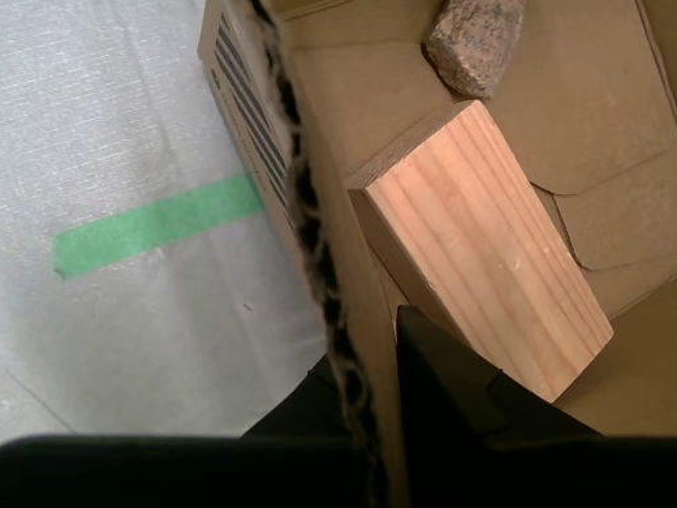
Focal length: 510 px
what's the real distance the rock near (483, 20) to the wooden block near (483, 255)
A: 4.0in
B: 2.5in
A
Camera-to-rock near (483, 20) range?
A: 5.2in
B: 8.4in
B
does the point at (91, 64) sit further than 13in away from the lens
A: No
B: Yes
A
So how far away from us is the wooden block near (483, 255) in this picture?
A: 11.6in
B: 7.9in
B
Report the depth value at the point at (26, 384).
A: 7.8in
B: 4.2in
C: 1.3in
D: 2.3in
A
